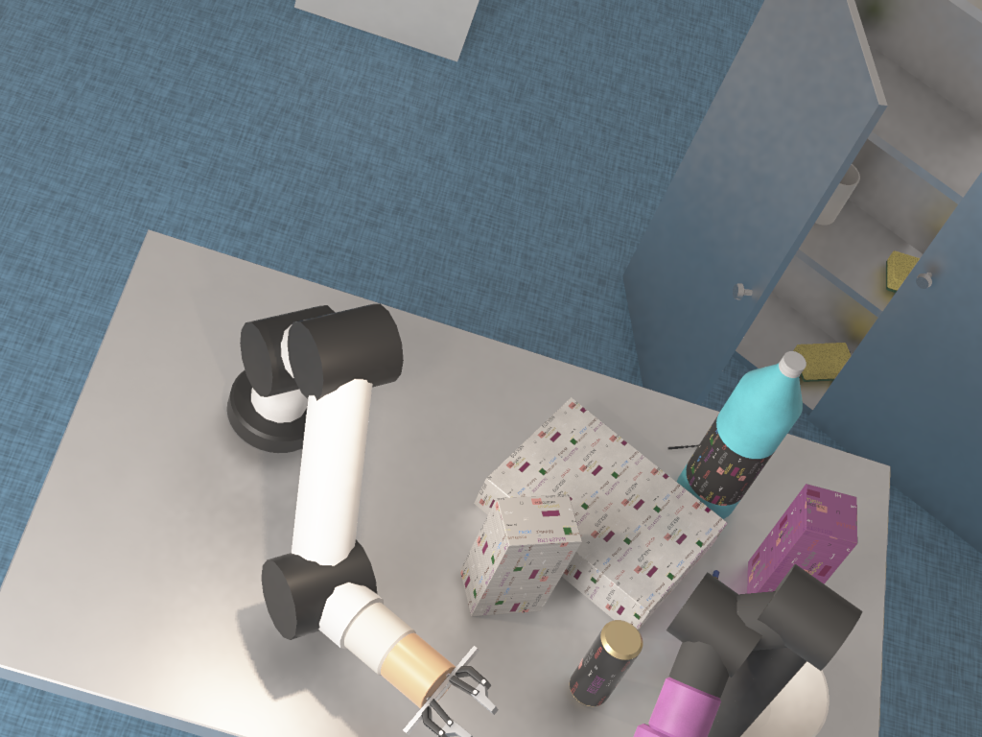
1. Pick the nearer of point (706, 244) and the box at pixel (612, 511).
The box at pixel (612, 511)
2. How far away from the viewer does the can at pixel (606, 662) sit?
218 cm
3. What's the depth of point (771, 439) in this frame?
234 cm
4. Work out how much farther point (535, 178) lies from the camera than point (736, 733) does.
165 cm
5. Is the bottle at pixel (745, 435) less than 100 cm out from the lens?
No
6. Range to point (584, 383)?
257 cm
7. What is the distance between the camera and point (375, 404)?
245 cm
